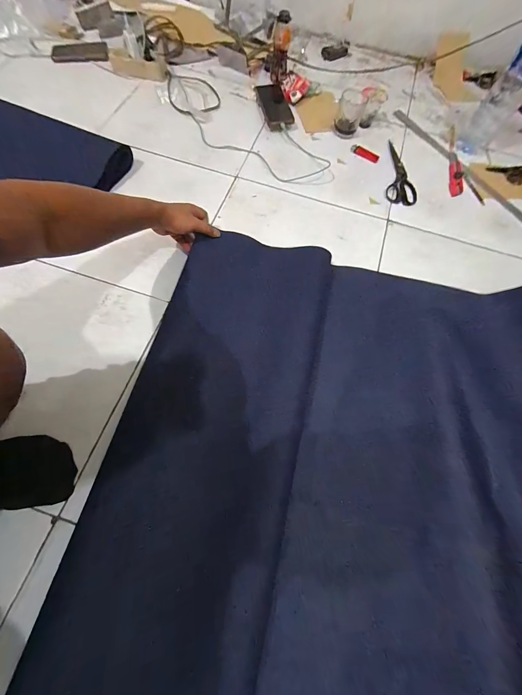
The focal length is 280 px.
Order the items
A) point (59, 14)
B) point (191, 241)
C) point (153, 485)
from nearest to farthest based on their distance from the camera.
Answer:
point (153, 485) < point (191, 241) < point (59, 14)

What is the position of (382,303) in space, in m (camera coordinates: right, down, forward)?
(0.257, -0.093, 0.588)

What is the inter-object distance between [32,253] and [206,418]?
1.045 feet

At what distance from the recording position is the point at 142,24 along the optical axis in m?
0.982

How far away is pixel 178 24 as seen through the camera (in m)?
0.957

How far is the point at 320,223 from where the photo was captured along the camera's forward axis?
66.9 centimetres

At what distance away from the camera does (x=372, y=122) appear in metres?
0.831

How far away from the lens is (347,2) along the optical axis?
942 millimetres

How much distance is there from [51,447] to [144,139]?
0.802 metres

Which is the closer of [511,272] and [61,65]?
[511,272]

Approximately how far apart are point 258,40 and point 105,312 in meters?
1.127

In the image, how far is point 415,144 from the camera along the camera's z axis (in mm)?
813

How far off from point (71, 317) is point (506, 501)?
81.7 centimetres

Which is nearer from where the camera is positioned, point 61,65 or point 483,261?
point 483,261

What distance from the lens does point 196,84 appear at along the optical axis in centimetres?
85.0

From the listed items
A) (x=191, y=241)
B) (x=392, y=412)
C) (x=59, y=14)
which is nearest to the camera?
(x=392, y=412)

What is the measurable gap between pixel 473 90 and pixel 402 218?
0.796m

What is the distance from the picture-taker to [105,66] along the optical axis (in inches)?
34.09

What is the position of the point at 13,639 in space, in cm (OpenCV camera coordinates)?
(-34.8, 41.0, 39.0)

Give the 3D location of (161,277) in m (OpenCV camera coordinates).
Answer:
(-0.208, -0.148, 0.583)

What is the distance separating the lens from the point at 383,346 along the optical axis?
57.2cm

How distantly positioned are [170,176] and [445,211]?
2.316 feet

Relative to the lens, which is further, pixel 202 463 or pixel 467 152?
pixel 467 152
